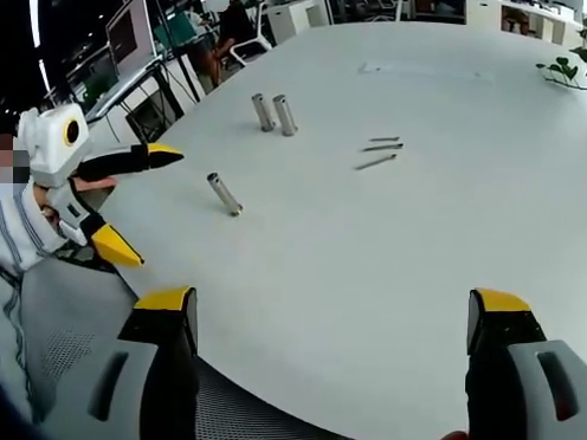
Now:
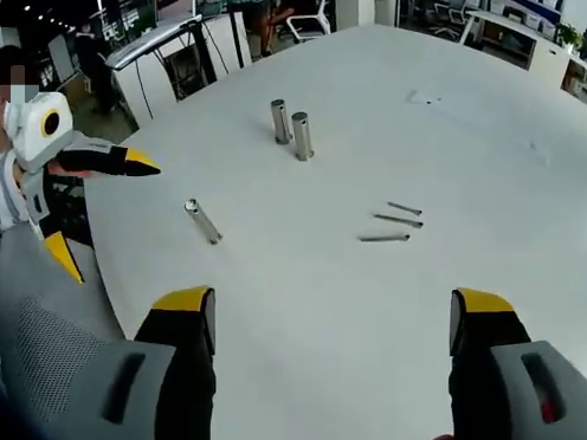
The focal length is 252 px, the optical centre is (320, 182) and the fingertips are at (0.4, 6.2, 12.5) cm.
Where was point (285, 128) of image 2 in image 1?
[268, 116]
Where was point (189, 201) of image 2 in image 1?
[210, 176]
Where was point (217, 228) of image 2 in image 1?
[236, 201]
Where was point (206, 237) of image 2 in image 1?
[228, 210]
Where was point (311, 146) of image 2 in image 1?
[294, 123]
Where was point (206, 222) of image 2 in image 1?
[227, 195]
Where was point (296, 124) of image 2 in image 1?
[278, 105]
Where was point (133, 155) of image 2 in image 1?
[154, 147]
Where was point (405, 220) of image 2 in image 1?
[388, 146]
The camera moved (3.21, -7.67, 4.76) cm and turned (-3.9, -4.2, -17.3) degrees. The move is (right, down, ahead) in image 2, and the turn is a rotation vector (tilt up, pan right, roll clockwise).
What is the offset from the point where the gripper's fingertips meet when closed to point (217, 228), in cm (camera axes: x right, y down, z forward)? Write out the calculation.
Match in image 1: (236, 201)
Lens distortion: small
Corrected for the turn = (236, 201) rotated by (3.9, 4.2, 17.3) degrees = (257, 161)
Shift in y = 161 - 228 = -67 px
Pixels from centre = 161 - 182 = -21 px
Depth = (focal length * move down - pixels from centre * move ahead) / shift = (252 * (-7.67) - (-21) * 4.76) / (-67) = (-1932.84 - (-99.96)) / (-67) = -1832.88 / (-67) = 27.4 cm
Right of the camera: about -12.1 cm
Down from the camera: about 5.5 cm
Offset = (right, down, depth) - fingertips = (-12.1, 5.5, 27.4) - (0.4, 6.2, 12.5) = (-12.5, -0.7, 14.9) cm
Would closing now pinch that exact spot? no
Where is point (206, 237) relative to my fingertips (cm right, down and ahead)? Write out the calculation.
Match in image 1: (228, 210)
Lens distortion: noticeable, but triangulation still works here
Corrected for the turn = (228, 210) rotated by (3.9, 4.2, 17.3) degrees = (247, 167)
Shift in y = 167 - 237 = -70 px
Pixels from centre = 167 - 182 = -15 px
Depth = (focal length * move down - pixels from centre * move ahead) / shift = (252 * (-7.67) - (-15) * 4.76) / (-70) = (-1932.84 - (-71.4)) / (-70) = -1861.44 / (-70) = 26.6 cm
Right of the camera: about -13.2 cm
Down from the camera: about 6.4 cm
Offset = (right, down, depth) - fingertips = (-13.2, 6.4, 26.6) - (0.4, 6.2, 12.5) = (-13.6, 0.2, 14.1) cm
Would closing now pinch that exact spot? no
